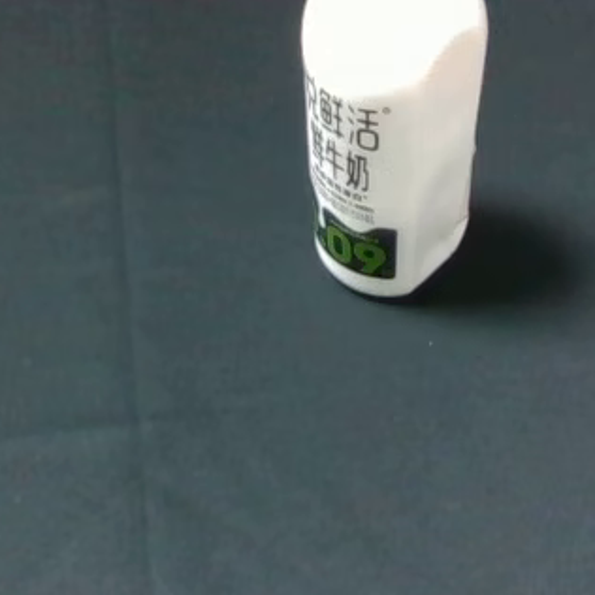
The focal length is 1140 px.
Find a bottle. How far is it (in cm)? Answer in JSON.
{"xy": [392, 61], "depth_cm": 33.0}
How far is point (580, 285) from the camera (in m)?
0.427
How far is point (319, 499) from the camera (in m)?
0.386
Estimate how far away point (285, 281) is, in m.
0.433
